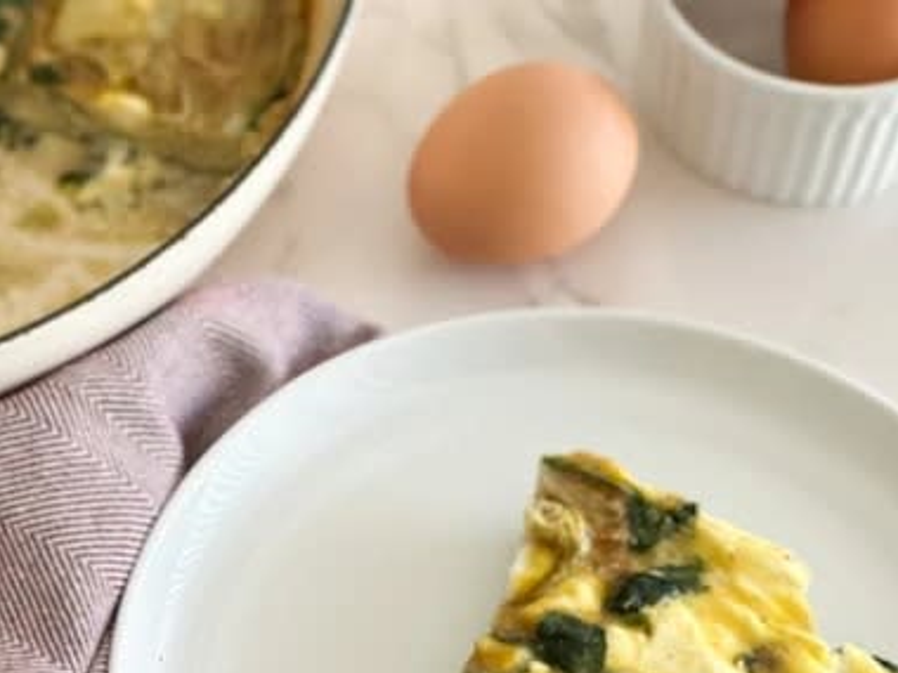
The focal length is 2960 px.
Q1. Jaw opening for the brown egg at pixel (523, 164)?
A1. Approximately 4.6 centimeters.

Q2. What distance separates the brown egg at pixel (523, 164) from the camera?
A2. Approximately 71.4 centimeters.

